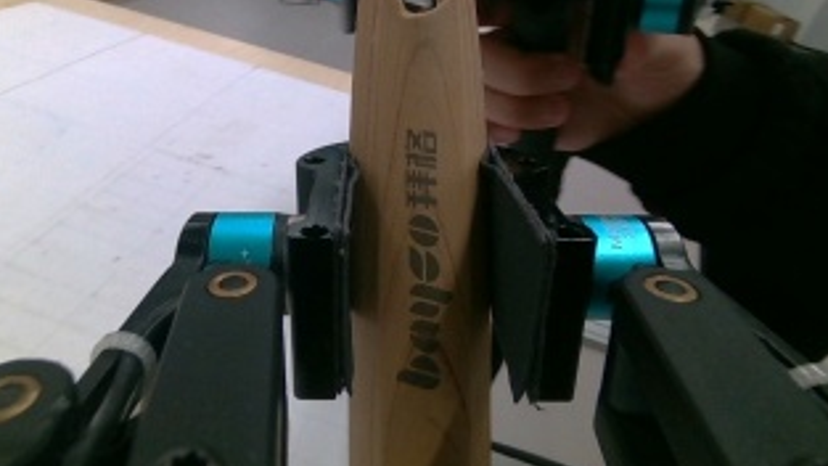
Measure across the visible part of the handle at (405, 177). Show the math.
Real size ≈ 1.8 cm
Opposite edges: (361, 177), (477, 177)
Apparent size = 477 - 361 = 116 px
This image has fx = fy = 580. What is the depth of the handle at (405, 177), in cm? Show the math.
Distance = focal length * real size / apparent size = 580 * 1.8 / 116 = 9.0 cm
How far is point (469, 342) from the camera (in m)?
0.086
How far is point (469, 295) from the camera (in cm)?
8.7
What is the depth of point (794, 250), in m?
0.272
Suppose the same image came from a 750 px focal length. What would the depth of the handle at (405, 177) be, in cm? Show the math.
Distance = focal length * real size / apparent size = 750 * 1.8 / 116 = 11.6 cm
